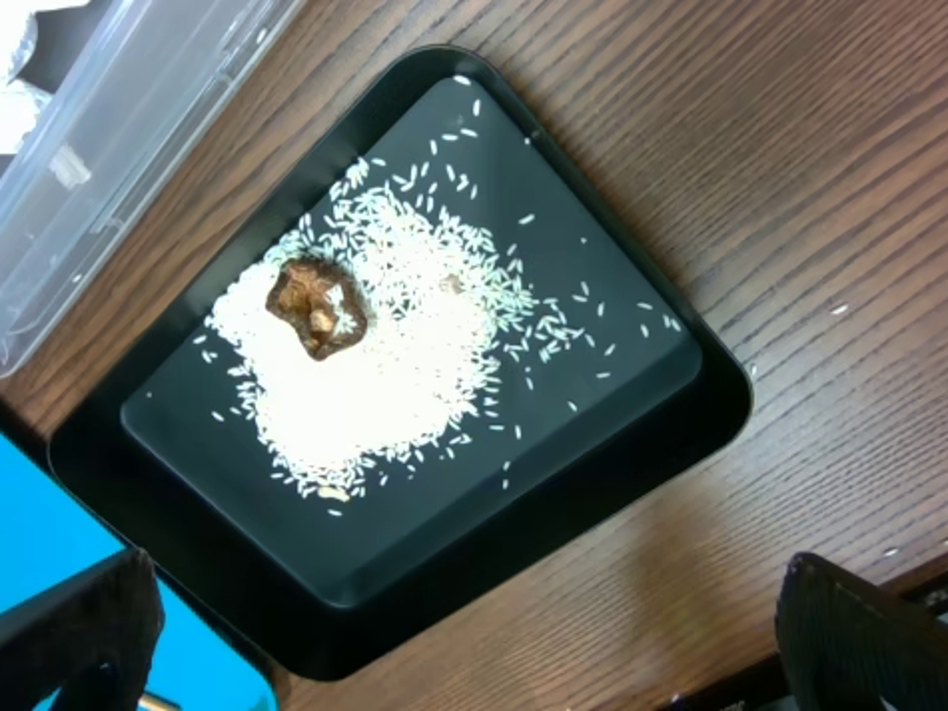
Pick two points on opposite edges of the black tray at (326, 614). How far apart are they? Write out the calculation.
True span ~ 19.7 cm
Edge pixels: (236, 237), (559, 545)
Span in the image = sqrt((559 - 236)**2 + (545 - 237)**2) = 446 px
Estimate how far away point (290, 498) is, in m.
0.337
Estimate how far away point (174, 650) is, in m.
0.395
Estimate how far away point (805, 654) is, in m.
0.087
